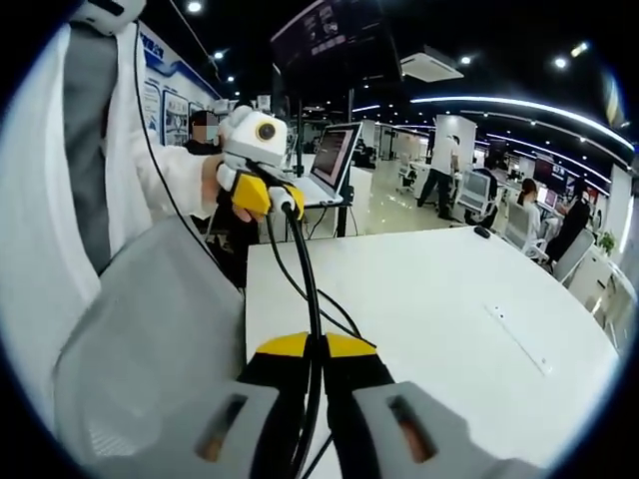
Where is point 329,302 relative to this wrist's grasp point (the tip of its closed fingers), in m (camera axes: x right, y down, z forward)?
(0.019, 0.076, 0.323)

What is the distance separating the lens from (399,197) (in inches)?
162.18

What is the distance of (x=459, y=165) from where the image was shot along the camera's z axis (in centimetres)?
288.6

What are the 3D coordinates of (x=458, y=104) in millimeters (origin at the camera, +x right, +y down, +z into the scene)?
(3627, -3543, 3704)

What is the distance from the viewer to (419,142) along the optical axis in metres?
4.802

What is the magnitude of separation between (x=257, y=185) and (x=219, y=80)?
470.2 centimetres

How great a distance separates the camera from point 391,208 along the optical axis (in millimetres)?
3447

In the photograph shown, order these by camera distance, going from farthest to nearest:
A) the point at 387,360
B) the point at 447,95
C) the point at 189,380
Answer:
the point at 447,95, the point at 387,360, the point at 189,380

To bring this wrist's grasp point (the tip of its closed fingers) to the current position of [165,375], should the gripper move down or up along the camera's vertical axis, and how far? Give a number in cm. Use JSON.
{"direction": "down", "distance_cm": 10.1}

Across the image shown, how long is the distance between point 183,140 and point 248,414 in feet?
10.851

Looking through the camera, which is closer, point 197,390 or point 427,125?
point 197,390

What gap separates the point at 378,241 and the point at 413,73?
11.613 feet

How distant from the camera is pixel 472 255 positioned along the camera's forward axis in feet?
2.112

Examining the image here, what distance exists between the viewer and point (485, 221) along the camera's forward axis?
2.341 meters

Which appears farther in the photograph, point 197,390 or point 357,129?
point 357,129

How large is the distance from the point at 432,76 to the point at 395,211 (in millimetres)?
2518

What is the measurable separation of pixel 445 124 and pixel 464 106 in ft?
2.989

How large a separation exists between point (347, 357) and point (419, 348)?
344 millimetres

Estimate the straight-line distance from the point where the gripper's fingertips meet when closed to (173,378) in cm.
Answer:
21.8

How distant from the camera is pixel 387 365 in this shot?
0.996 feet

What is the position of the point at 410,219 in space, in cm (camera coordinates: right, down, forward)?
(142.2, -32.9, 305.2)

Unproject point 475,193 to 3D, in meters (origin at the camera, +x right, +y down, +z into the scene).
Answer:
(2.054, -0.619, 2.157)

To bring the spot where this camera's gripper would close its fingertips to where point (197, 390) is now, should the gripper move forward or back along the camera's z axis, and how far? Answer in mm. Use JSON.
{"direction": "forward", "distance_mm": 66}

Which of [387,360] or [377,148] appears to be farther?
[377,148]

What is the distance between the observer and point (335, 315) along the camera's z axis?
0.415m

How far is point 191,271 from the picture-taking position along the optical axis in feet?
0.991

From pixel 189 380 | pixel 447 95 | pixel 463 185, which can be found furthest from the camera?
pixel 447 95
